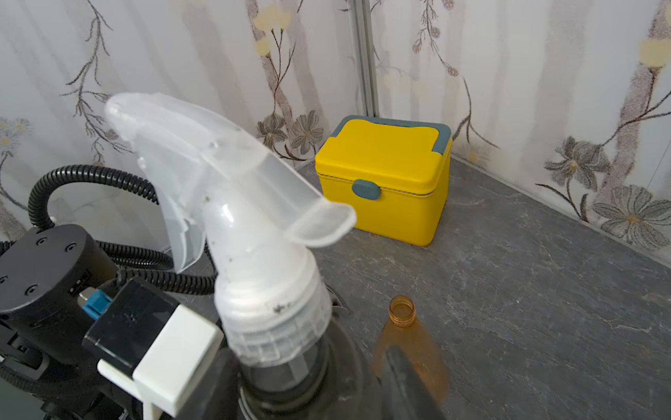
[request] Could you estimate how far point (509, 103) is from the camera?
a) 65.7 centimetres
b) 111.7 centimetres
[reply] a)
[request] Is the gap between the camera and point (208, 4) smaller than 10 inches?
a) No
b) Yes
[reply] a)
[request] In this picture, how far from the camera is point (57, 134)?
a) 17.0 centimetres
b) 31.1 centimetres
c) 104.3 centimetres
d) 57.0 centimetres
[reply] d)
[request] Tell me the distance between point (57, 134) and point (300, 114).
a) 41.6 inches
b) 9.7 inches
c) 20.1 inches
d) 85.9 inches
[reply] c)
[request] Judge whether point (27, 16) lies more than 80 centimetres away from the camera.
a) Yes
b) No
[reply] b)
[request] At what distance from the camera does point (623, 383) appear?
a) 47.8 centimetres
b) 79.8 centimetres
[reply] a)
